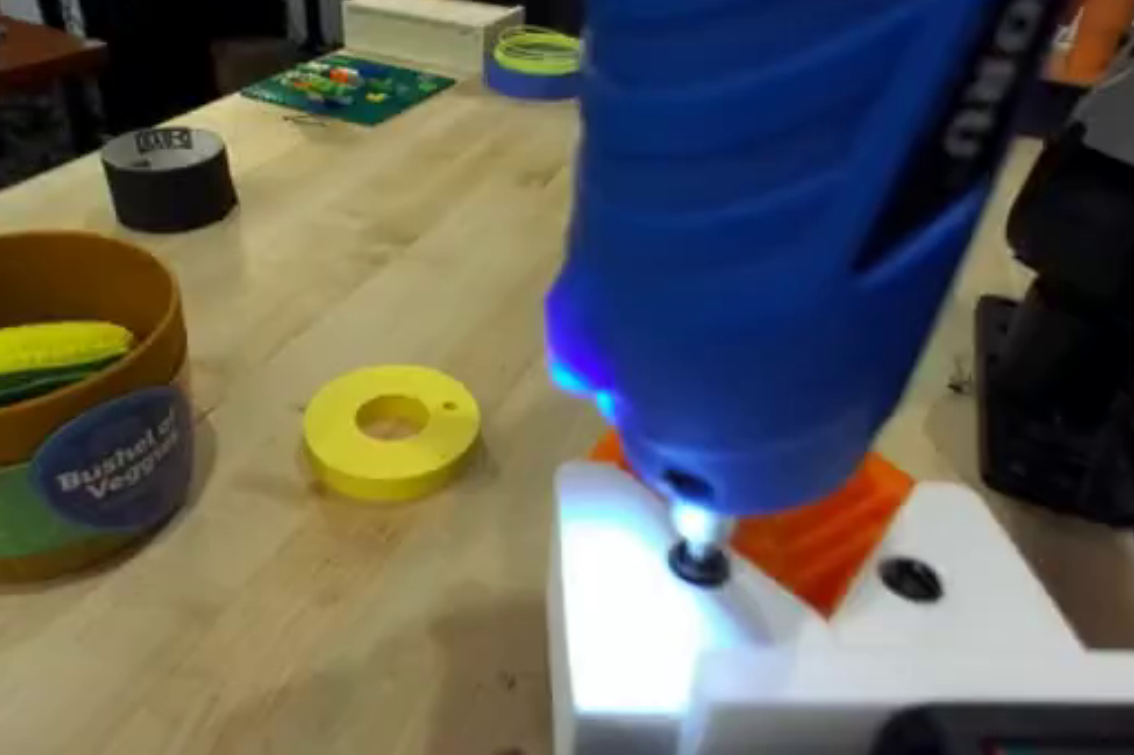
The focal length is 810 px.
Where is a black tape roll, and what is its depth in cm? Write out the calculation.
Pixel: (172, 174)
Edge pixels: (109, 191), (231, 166)
Size in pixels = sqrt((231 - 109)^2 + (191 - 166)^2) = 125 px
Physical size: about 8.5 cm
Distance from the camera = focal length * physical size / size in pixels = 810 * 8.5 / 125 = 55.1 cm
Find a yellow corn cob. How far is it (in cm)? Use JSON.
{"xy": [10, 355], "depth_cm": 34.4}
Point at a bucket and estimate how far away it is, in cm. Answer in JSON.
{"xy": [3, 422], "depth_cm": 27.8}
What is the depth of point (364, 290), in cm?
53.6
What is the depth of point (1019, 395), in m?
0.45
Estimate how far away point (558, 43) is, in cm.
92.0
